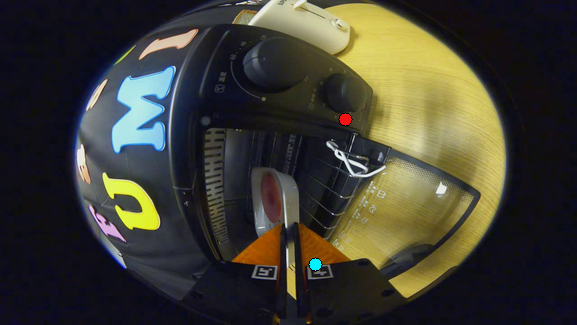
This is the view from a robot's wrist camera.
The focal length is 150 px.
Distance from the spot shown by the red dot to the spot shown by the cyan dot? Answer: Approximately 132 millimetres.
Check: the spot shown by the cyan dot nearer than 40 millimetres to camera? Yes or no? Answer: no
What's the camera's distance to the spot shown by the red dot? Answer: It's 117 millimetres away.
